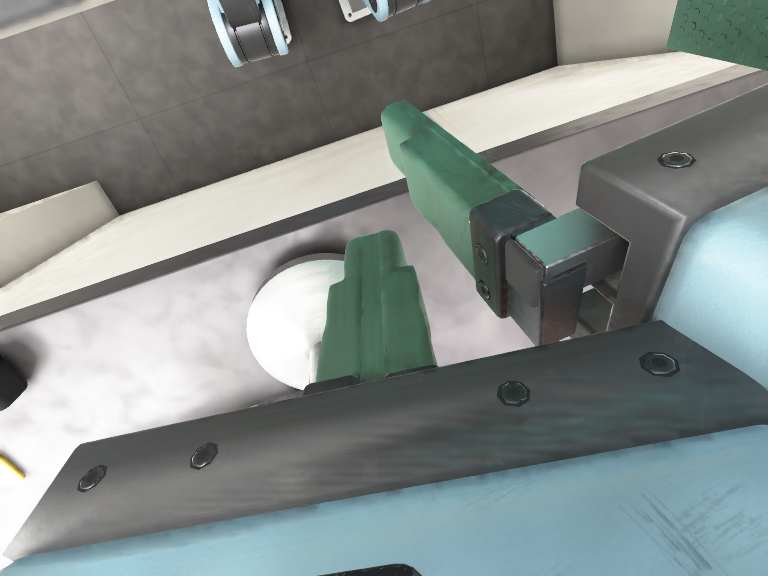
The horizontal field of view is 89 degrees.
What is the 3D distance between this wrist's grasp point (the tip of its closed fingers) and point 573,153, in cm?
20.1

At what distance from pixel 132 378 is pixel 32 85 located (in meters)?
1.05

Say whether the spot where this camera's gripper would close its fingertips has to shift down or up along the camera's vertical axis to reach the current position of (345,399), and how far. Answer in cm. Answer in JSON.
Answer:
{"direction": "down", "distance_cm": 3.1}

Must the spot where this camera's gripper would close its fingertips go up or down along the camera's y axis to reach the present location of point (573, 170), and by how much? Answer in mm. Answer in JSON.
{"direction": "up", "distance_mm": 72}

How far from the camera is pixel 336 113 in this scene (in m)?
1.05

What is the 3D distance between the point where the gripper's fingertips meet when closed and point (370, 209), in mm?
127

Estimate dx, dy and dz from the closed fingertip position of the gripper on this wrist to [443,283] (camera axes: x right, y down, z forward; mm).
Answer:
(49, 9, 154)

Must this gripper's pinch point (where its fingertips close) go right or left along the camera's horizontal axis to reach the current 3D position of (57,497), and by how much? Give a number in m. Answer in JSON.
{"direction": "left", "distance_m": 0.052}

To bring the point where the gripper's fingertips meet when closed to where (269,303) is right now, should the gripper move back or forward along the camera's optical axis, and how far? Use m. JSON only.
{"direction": "forward", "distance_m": 0.102}

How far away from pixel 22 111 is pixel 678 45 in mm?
1312

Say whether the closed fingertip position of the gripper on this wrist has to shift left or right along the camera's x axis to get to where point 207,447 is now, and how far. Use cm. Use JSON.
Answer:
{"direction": "left", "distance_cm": 2.7}

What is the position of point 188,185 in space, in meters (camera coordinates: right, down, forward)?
(-0.537, -0.282, 1.075)

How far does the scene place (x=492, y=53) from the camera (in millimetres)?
1043

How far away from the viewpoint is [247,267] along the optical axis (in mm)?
277

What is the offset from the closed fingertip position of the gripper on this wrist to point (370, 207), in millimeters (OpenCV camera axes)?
(-7, -43, 119)

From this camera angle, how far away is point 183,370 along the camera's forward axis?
306 millimetres

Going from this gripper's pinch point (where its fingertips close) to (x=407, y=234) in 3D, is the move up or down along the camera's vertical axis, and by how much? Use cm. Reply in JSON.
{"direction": "up", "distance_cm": 2.6}

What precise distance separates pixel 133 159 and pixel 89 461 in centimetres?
119.1

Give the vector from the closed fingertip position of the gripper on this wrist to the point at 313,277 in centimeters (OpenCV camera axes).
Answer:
(-4.3, 0.6, 9.9)

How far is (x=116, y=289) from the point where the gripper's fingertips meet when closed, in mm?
219
